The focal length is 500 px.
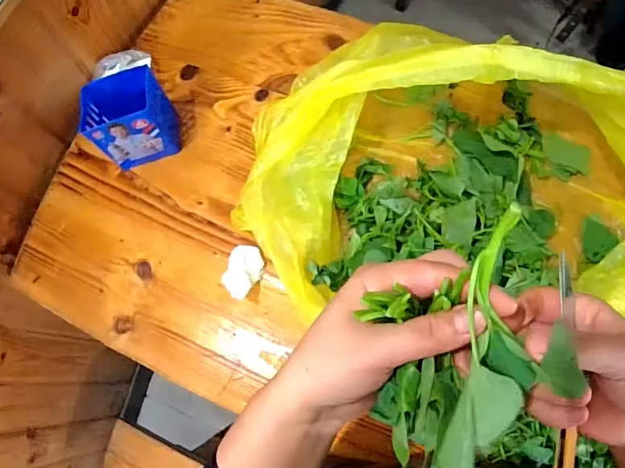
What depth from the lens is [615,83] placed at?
1.447 ft

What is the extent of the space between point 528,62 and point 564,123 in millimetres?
214

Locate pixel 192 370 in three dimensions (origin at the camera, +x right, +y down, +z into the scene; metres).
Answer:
(-0.156, 0.167, 0.596)

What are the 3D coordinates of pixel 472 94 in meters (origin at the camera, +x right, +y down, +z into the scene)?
(0.219, -0.204, 0.656)

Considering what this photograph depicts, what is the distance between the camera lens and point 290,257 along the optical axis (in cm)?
55.3

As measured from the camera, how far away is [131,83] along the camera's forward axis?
0.609 meters

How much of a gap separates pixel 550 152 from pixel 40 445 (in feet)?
3.560

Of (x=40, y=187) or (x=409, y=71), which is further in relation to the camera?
(x=40, y=187)

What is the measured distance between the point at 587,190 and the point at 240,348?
1.657 ft

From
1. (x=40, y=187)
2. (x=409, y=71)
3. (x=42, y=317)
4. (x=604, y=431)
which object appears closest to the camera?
(x=604, y=431)

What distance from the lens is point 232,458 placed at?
282 millimetres

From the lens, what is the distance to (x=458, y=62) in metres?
0.470

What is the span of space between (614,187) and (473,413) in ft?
1.790

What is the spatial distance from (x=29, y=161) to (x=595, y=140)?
0.825 m

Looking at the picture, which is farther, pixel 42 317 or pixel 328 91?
pixel 42 317

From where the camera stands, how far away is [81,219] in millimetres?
665

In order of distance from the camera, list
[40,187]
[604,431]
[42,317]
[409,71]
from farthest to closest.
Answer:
[42,317] → [40,187] → [409,71] → [604,431]

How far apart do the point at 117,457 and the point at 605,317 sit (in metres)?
0.962

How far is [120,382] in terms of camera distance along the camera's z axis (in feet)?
3.725

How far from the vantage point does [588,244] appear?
57.1 centimetres

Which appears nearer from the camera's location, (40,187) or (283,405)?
(283,405)

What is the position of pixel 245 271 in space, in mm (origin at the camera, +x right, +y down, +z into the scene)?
(-83, 44, 601)

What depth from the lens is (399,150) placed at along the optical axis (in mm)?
642
